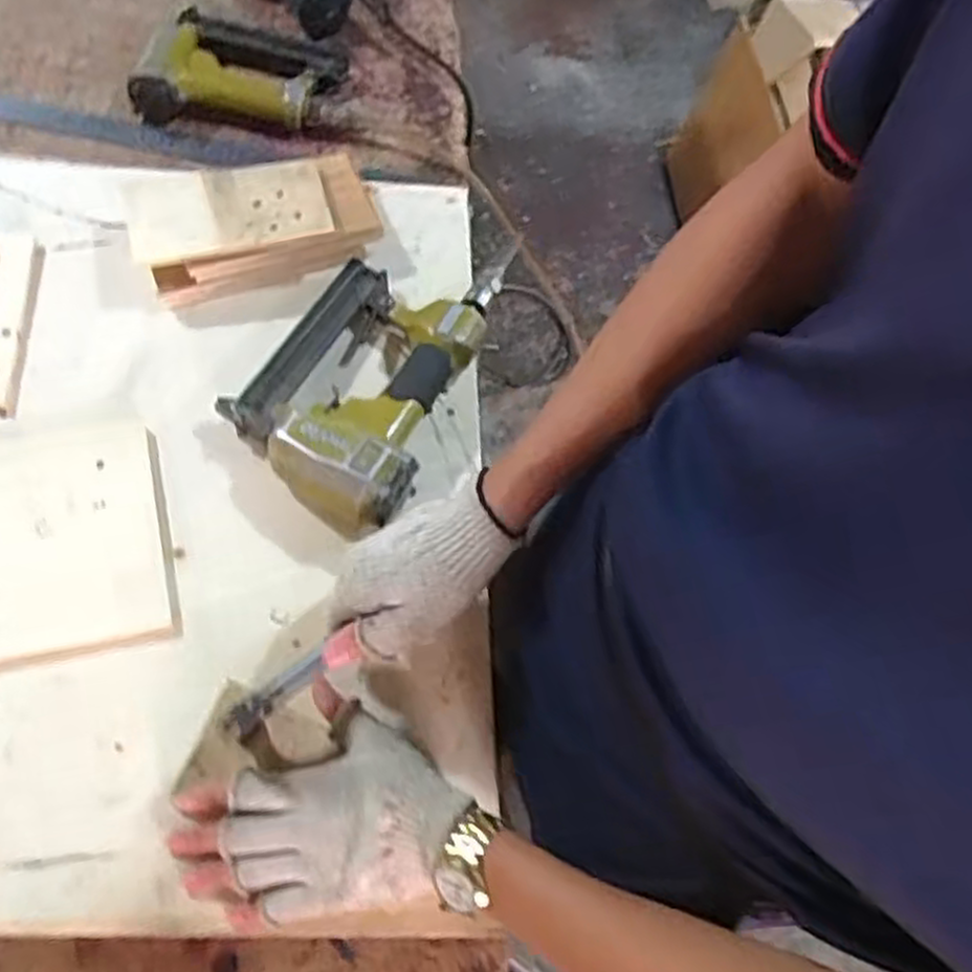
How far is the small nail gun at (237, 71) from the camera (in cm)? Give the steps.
Opposite edges: (138, 63), (314, 112)
Actual span ~ 18.4 cm
Span in pixels = sqrt((314 - 138)**2 + (112 - 63)**2) = 183 px
Focal length ~ 810 px
Depth = focal length * actual span / span in pixels = 810 * 18.4 / 183 = 81.4 cm
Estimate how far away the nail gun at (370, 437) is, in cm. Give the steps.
Opposite edges: (514, 248), (286, 487)
Actual span ~ 26.9 cm
Span in pixels = sqrt((514 - 286)**2 + (487 - 248)**2) = 330 px
Depth = focal length * actual span / span in pixels = 810 * 26.9 / 330 = 66.0 cm
